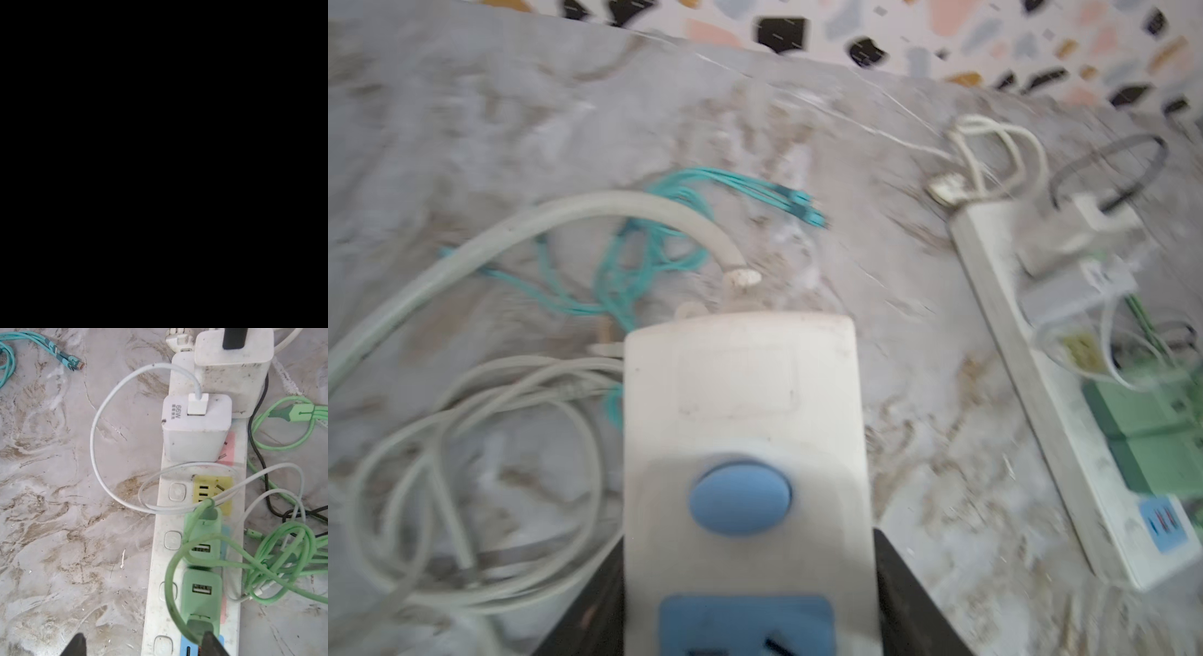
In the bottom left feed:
> From the wrist camera view, how far is the long strip at pixel column 161, row 619 from the fingertips? No need to be exact.
Roughly 0.10m
